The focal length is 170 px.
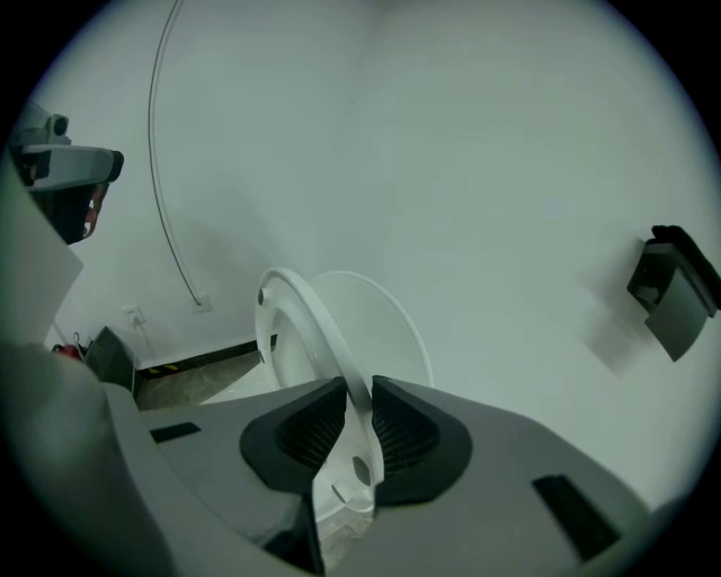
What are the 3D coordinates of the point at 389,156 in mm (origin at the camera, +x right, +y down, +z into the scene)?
(92, -439, 470)

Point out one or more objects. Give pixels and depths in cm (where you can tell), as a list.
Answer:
- toilet seat (296,311)
- white wall (474,148): 29.0 cm
- lid (388,320)

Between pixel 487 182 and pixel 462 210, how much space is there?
0.09 metres

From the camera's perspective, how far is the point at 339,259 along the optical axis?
2.512 ft

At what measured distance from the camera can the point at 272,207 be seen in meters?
0.63

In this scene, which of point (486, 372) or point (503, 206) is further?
point (486, 372)

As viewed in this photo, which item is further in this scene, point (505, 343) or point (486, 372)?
point (486, 372)

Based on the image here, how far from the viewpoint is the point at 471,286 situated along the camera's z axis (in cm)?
37.6

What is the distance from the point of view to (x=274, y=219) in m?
0.66

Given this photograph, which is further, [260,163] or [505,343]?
[260,163]

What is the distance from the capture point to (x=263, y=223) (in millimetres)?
639

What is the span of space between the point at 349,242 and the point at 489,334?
0.58m

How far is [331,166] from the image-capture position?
0.69 meters

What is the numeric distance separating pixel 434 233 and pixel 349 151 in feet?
1.69

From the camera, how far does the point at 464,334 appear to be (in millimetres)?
405

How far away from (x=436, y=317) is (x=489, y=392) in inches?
10.43

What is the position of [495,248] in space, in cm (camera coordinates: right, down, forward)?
(30.1, -9.3, 32.0)

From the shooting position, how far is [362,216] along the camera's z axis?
614 mm
